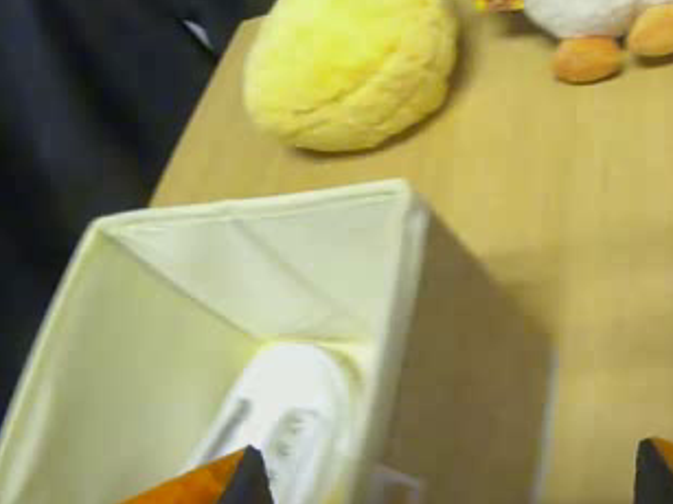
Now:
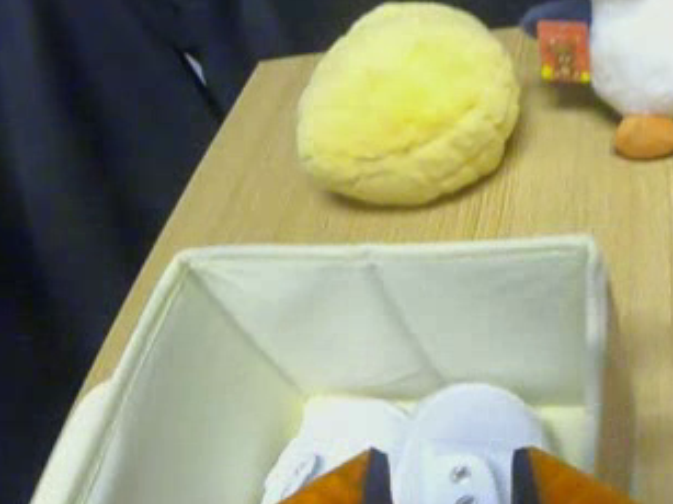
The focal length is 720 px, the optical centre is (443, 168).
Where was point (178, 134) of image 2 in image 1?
[181, 100]
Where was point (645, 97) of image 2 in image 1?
[574, 20]
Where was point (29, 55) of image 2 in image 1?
[35, 44]
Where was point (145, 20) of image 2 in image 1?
out of view
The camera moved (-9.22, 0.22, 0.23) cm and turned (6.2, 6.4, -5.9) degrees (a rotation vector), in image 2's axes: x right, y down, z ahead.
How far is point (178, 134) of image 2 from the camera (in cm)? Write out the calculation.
Same point in image 1: (181, 100)
Lens distortion: too large to triangulate
Estimated depth ≈ 94.5 cm
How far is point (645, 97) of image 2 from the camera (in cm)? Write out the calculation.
Same point in image 1: (574, 20)
Lens distortion: too large to triangulate
Estimated depth ≈ 46.8 cm
